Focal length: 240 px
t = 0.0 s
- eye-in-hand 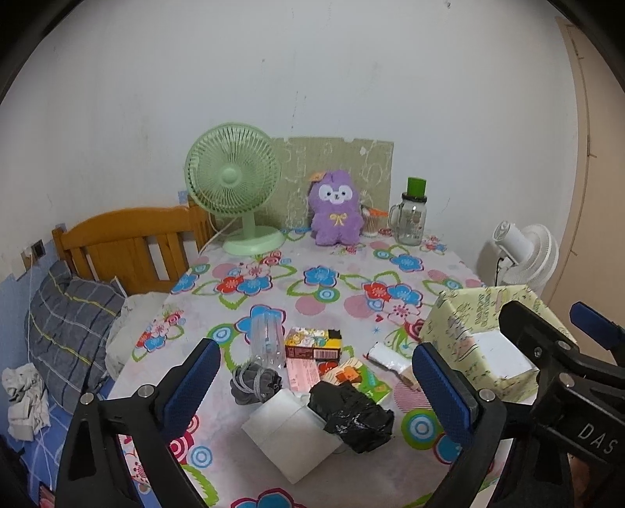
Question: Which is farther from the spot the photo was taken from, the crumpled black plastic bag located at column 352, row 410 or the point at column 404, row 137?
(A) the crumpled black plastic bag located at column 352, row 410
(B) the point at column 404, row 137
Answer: B

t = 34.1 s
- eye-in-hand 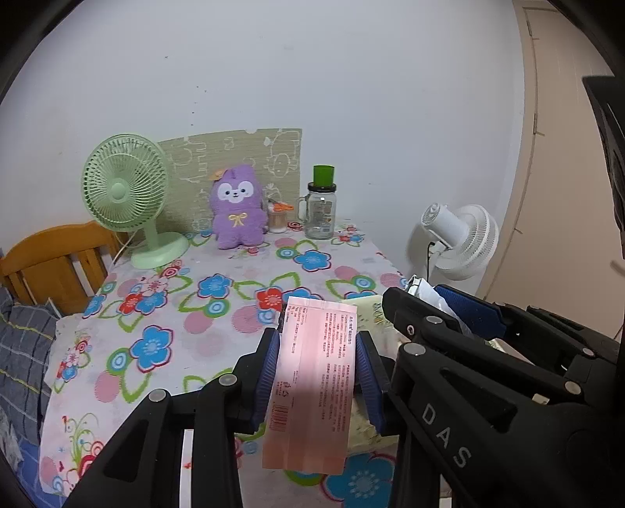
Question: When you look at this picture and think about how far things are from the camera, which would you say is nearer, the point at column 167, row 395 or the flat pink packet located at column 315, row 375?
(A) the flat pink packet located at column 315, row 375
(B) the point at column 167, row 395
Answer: B

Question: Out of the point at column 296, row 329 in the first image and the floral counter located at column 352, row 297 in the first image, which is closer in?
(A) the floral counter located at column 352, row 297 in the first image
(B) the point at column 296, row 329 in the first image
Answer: B

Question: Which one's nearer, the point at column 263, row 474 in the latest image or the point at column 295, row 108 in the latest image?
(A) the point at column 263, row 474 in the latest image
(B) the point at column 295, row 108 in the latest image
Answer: A

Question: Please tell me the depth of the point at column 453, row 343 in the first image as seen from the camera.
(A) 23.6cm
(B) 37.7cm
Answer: A

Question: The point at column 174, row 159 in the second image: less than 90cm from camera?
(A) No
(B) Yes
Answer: B

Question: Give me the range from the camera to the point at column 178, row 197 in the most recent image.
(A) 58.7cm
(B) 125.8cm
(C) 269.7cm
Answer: A

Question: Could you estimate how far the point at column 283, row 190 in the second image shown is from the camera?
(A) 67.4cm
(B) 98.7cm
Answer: A

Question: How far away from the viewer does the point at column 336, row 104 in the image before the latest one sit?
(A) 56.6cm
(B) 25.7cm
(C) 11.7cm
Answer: A

